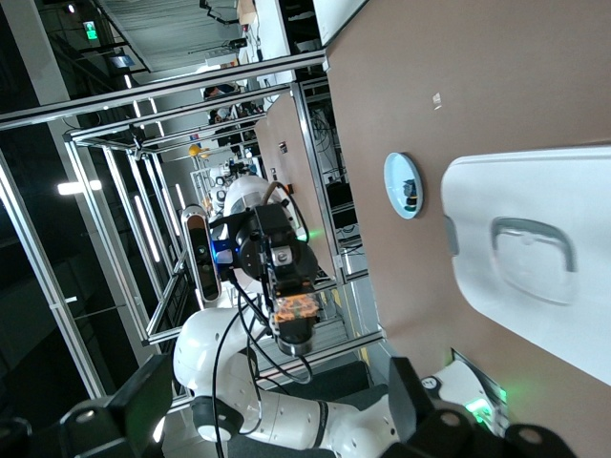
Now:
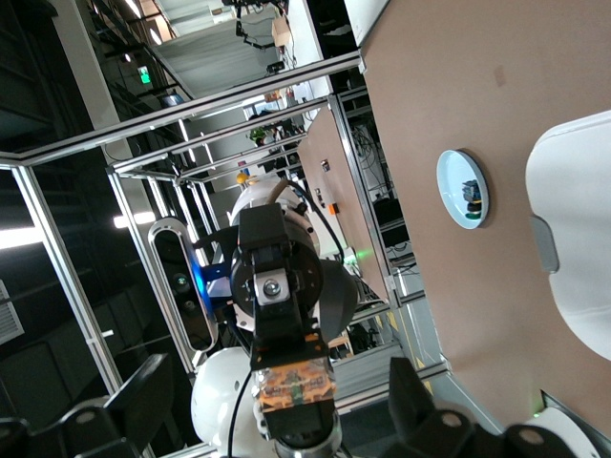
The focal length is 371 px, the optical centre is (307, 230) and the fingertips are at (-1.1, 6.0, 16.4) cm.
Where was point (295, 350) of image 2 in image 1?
[297, 289]
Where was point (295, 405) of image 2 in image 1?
[295, 319]
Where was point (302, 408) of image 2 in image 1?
[298, 321]
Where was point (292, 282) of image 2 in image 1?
[293, 254]
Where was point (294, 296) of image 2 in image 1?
[294, 261]
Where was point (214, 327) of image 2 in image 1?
[220, 284]
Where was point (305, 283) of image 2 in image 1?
[295, 255]
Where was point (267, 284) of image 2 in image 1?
[280, 254]
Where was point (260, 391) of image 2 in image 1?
[278, 310]
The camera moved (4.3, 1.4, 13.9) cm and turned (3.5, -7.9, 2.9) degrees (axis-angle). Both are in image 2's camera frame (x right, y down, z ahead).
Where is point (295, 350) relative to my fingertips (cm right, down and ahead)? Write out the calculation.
Same point in image 1: (297, 289)
Lens distortion: small
With the camera's turn undone = (297, 289) rotated by (-3.5, 7.9, -2.9) degrees = (352, 312)
Parallax in x = 352 - 295 = 57 px
Pixels from centre = 352 - 307 = 45 px
Depth = (focal length × move right - pixels from centre × move ahead) / parallax = (371 × 4.3 - 45 × 13.9) / 57 = (1595.3 - 625.5) / 57 = 969.8 / 57 = 17.0 cm
Right of the camera = (x - centre x) × depth / focal length = (295 - 307) × 17.0 / 371 = -0.5 cm
Down from the camera = (y - centre y) × depth / focal length = (350 - 230) × 17.0 / 371 = 5.5 cm
From the fingertips = (right, down, depth) - fingertips = (-0.5, 5.5, 17.0) - (-1.1, 6.0, 16.4) = (0.6, -0.5, 0.6) cm
If I closed now, would that point be between the fingertips? maybe
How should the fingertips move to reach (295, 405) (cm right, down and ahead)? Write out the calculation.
Same point in image 1: (295, 319)
Lens distortion: small
With the camera's turn undone = (295, 319) rotated by (-3.5, 7.9, -2.9) degrees = (352, 343)
Parallax in y = 343 - 405 = -62 px
Pixels from centre = 343 - 230 = 113 px
Depth = (focal length × move down - pixels from centre × move ahead) / parallax = (371 × 1.4 - 113 × 13.9) / (-62) = (519.4 - 1570.7) / (-62) = -1051.3 / (-62) = 17.0 cm
Right of the camera = (x - centre x) × depth / focal length = (295 - 307) × 17.0 / 371 = -0.5 cm
Down from the camera = (y - centre y) × depth / focal length = (405 - 230) × 17.0 / 371 = 8.0 cm
From the fingertips = (right, down, depth) - fingertips = (-0.5, 8.0, 17.0) - (-1.1, 6.0, 16.4) = (0.6, 2.0, 0.6) cm
If I closed now, would that point be between the fingertips? no
